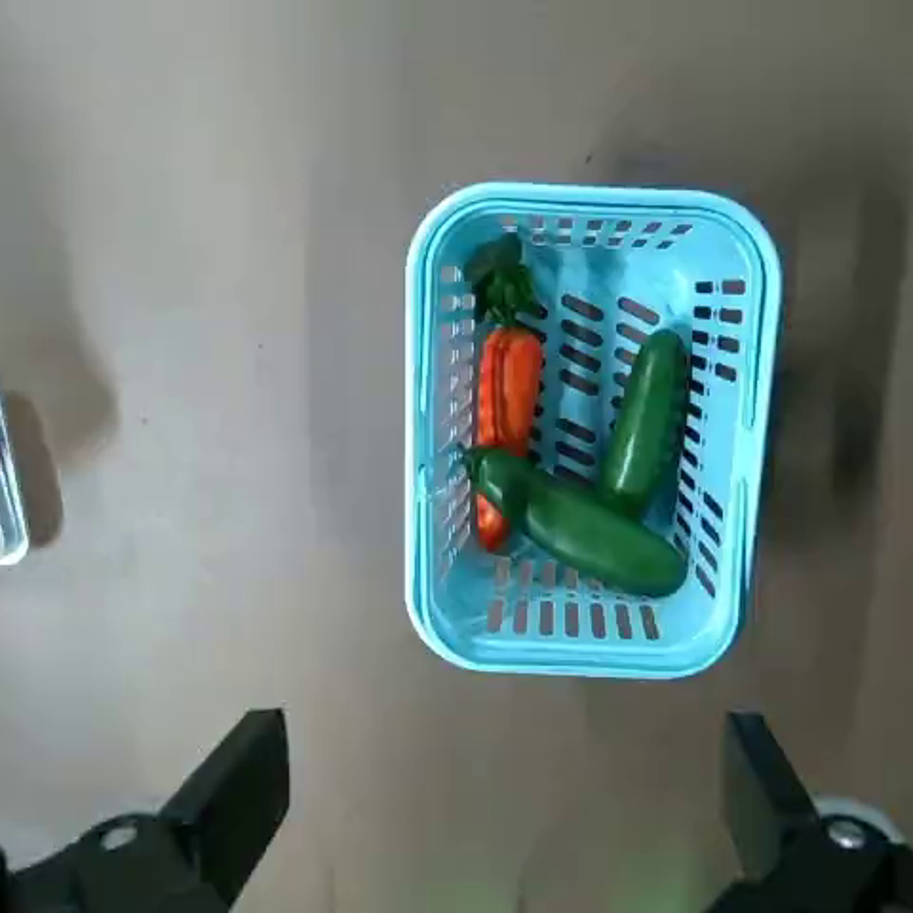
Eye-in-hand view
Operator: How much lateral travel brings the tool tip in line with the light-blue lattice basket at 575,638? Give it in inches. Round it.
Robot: right: 1 inch
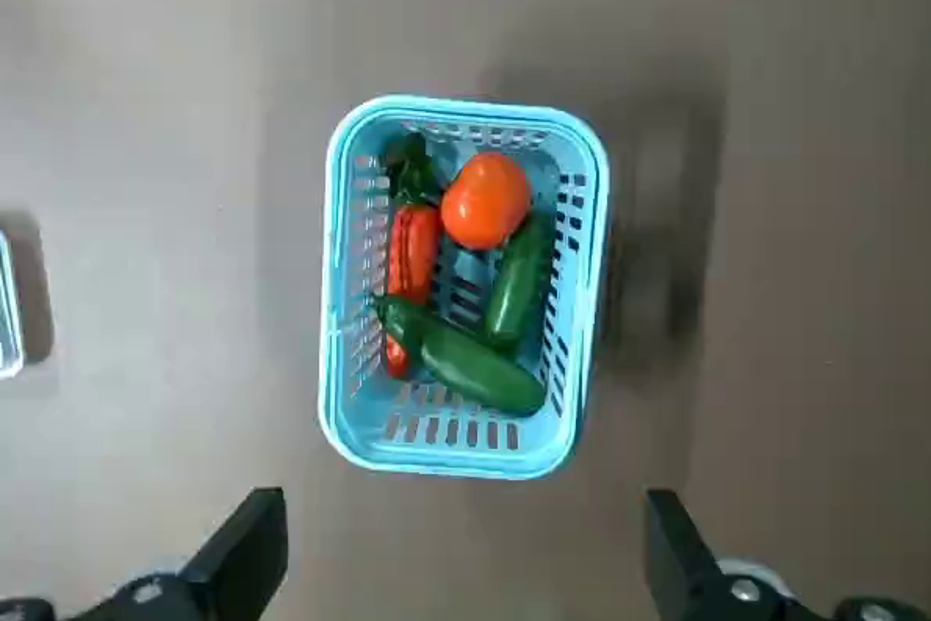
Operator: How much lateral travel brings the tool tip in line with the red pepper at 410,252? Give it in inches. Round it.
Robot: left: 3 inches
